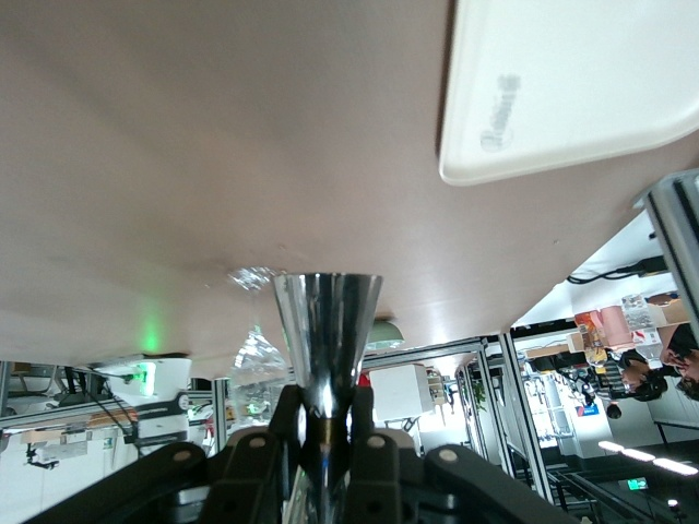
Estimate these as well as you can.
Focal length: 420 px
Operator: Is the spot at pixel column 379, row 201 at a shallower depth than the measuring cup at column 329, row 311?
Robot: no
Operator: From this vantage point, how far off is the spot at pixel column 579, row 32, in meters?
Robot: approx. 0.247 meters
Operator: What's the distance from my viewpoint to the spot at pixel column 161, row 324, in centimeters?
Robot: approx. 76.5 centimeters
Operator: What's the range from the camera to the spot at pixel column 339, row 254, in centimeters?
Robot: approx. 55.5 centimeters
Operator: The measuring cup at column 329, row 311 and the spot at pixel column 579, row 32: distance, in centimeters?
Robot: approx. 23.4 centimeters
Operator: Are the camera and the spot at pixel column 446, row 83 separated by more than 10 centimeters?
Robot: yes
